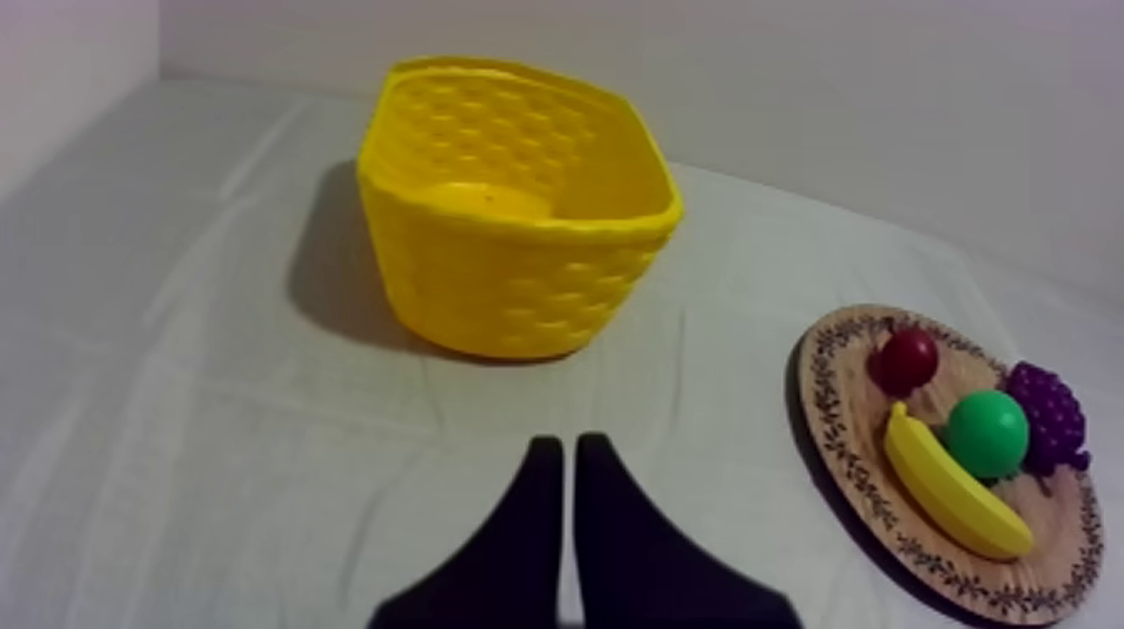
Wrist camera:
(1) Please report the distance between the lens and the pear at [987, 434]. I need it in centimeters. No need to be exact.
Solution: 38 cm
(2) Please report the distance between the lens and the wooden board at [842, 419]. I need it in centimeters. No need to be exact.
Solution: 43 cm
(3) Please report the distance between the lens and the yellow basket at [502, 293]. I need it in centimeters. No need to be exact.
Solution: 36 cm
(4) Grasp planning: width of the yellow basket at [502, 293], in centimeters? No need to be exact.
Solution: 17 cm
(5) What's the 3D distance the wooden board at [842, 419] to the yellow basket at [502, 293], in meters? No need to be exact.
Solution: 0.26 m
